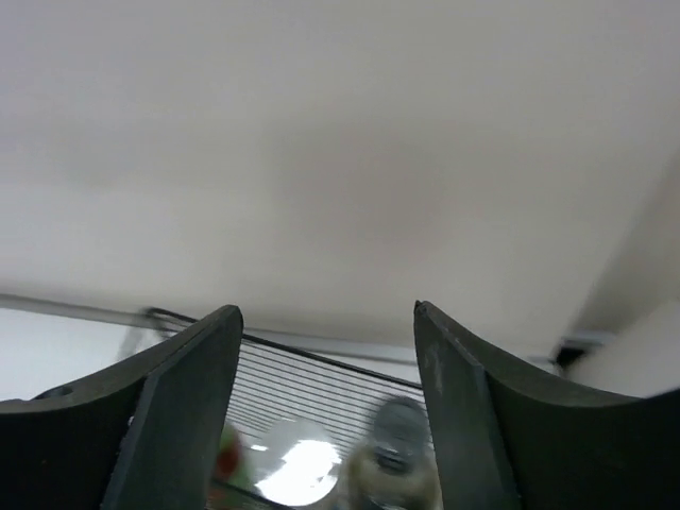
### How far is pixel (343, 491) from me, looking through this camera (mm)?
260 millimetres

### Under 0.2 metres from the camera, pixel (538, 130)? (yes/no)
no

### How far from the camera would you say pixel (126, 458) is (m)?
0.072 metres

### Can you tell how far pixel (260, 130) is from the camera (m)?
0.362 metres

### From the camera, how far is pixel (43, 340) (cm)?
55.8 centimetres

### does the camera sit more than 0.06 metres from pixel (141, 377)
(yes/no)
yes

